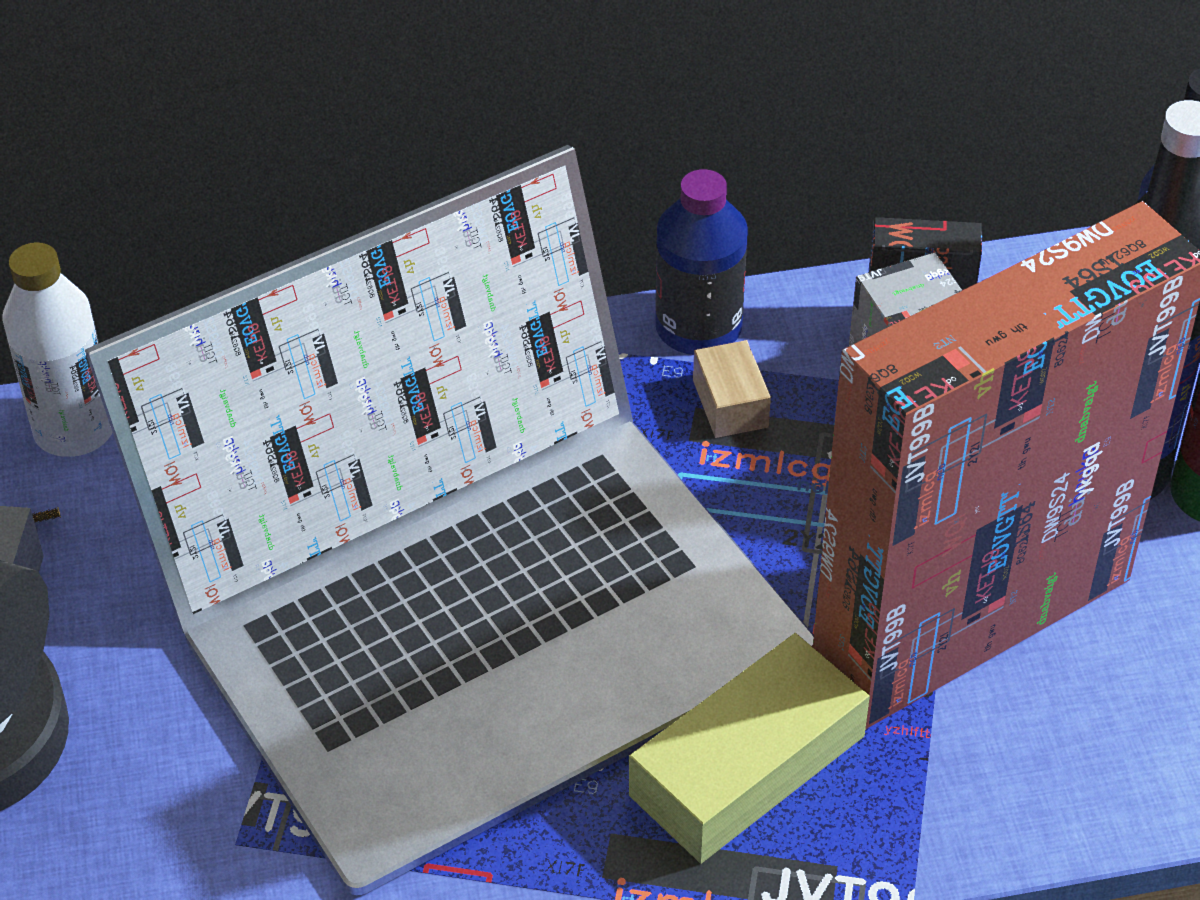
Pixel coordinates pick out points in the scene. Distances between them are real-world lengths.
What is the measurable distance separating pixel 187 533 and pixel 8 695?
155 mm

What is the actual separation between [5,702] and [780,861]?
456mm

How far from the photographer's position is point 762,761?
4.787ft

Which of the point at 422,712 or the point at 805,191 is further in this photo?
the point at 805,191

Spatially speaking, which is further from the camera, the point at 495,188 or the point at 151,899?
the point at 495,188

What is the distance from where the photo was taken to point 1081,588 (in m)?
1.57

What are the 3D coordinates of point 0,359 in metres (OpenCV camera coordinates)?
(-0.502, -0.076, 2.112)

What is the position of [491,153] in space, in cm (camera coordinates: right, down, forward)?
(-8.8, -24.1, 204.8)

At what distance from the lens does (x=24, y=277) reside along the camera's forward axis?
1565mm

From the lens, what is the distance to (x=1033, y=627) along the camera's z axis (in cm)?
156.4

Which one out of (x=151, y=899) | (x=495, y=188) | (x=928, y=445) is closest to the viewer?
(x=928, y=445)

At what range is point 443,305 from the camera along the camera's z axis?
1566 millimetres

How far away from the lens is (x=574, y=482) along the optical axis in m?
1.64

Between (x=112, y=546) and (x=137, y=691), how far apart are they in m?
0.12

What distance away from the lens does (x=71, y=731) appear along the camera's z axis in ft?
5.01

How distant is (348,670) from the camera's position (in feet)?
5.05

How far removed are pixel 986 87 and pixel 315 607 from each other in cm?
83.1
